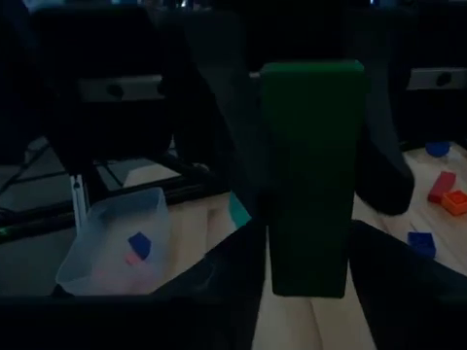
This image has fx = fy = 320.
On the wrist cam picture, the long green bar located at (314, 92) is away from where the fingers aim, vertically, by 1.9 inches up.
